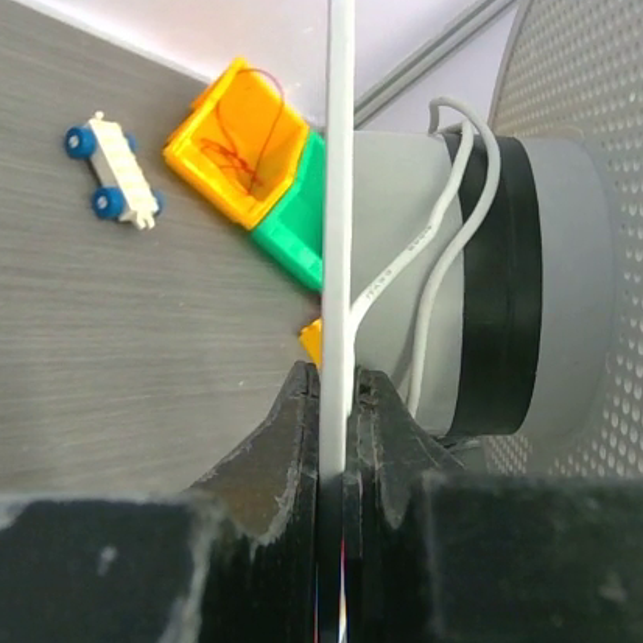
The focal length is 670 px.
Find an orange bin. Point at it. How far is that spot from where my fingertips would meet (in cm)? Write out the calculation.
Where the fingertips would meet: at (341, 385), depth ≈ 14.9 cm
Orange bin: at (234, 148), depth ≈ 80.6 cm
Ahead = object depth − fingertip depth = 80.6 − 14.9 = 65.7 cm
Right of the fingertips ≈ -14.3 cm
Down from the fingertips ≈ -20.2 cm
Total distance = √(ahead² + right² + down²) = √(65.7² + (-14.3)² + (-20.2)²) = 70.2 cm
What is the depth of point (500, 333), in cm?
14.9
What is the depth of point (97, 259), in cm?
56.5
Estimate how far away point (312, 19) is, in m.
0.868
